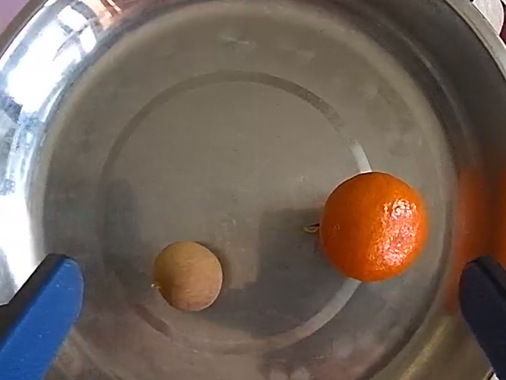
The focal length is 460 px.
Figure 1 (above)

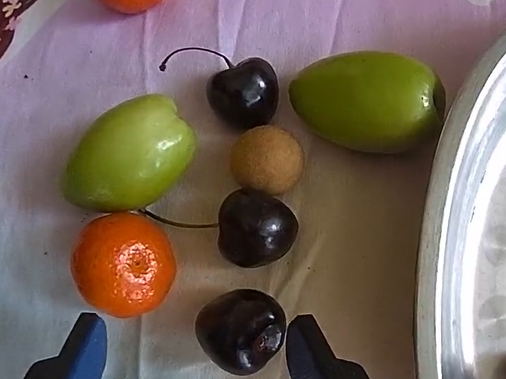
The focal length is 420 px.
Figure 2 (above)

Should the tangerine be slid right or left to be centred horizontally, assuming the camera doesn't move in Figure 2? Right.
